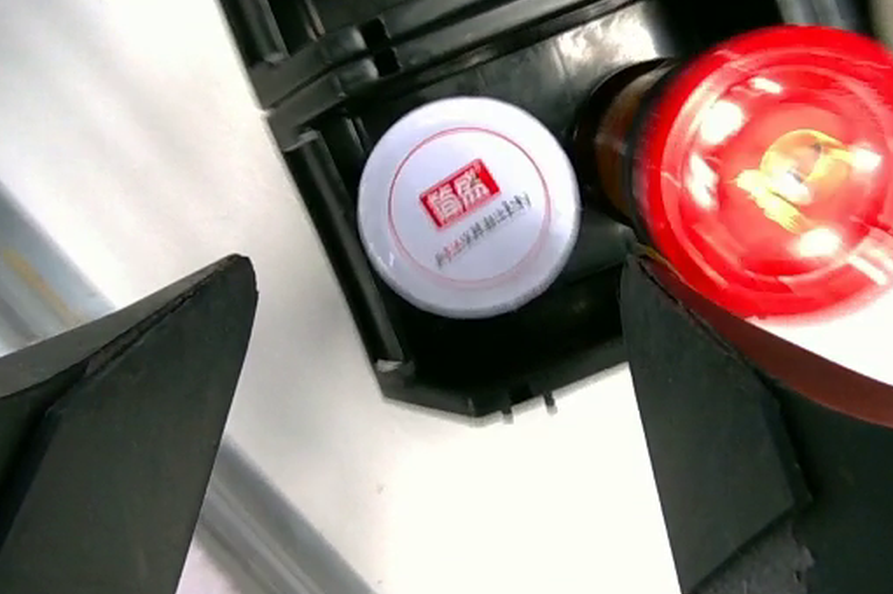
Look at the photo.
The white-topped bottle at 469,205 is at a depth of 0.182m.
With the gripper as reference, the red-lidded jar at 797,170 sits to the right.
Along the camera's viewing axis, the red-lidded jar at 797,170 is 0.146m out.
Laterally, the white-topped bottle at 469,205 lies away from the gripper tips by 0.007m right.
